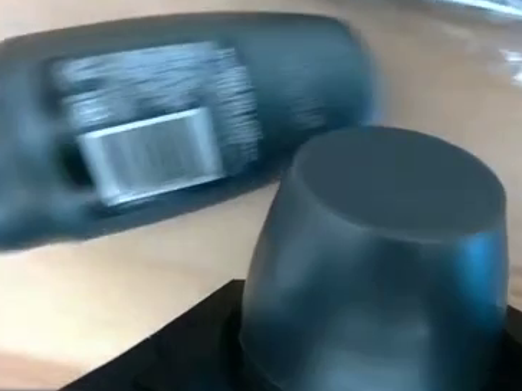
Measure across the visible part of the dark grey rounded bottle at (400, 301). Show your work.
Real size ≈ 4.5 cm
Edge pixels: (242, 301), (506, 301)
Apparent size = 506 − 242 = 264 px
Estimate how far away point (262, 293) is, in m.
0.077
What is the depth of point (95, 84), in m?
0.086
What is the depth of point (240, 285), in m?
0.102
